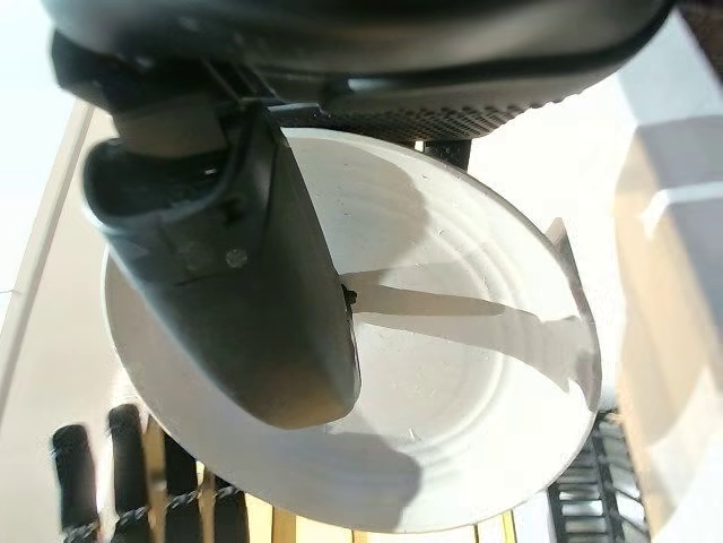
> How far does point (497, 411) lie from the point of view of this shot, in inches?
5.0
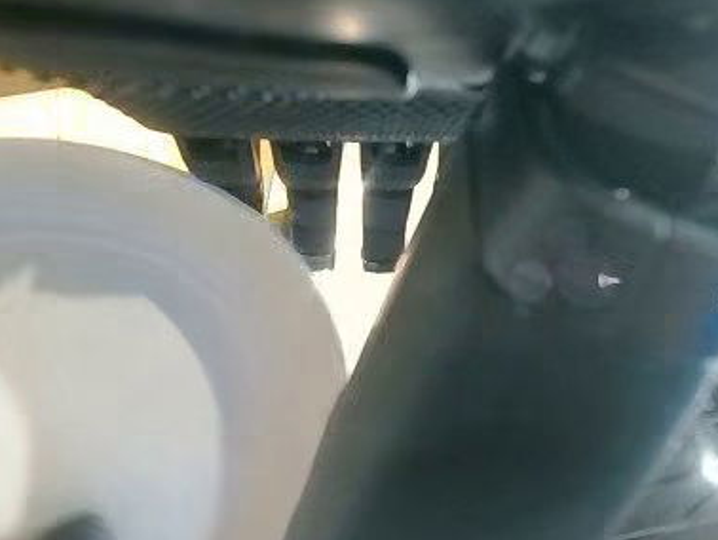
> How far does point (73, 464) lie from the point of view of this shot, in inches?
5.7
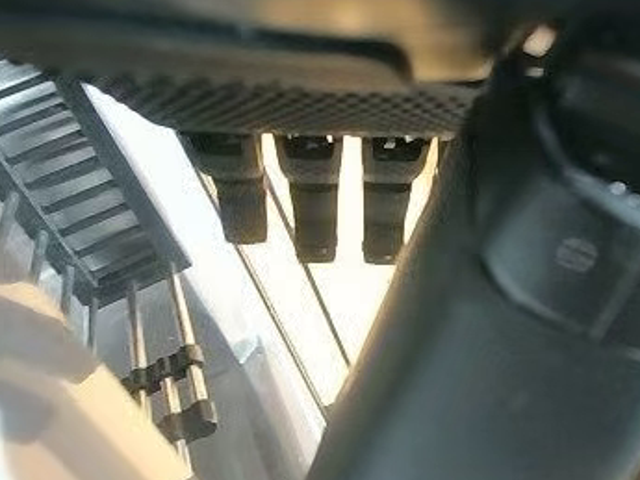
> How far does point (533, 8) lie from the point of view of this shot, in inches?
2.2
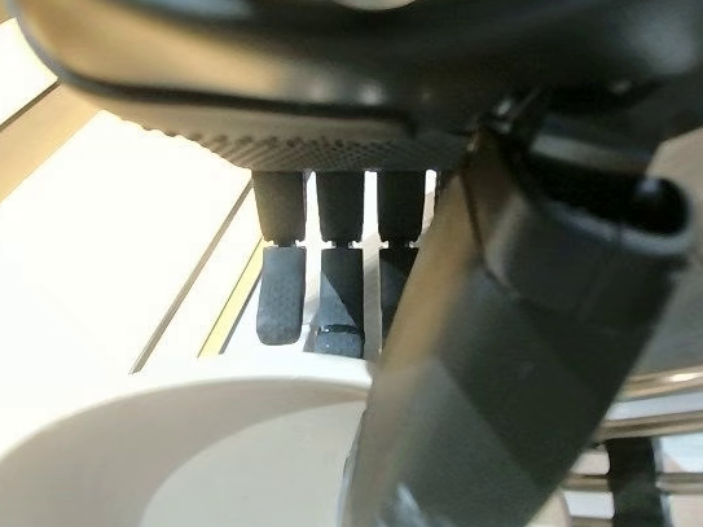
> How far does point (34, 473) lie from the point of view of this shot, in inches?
4.8
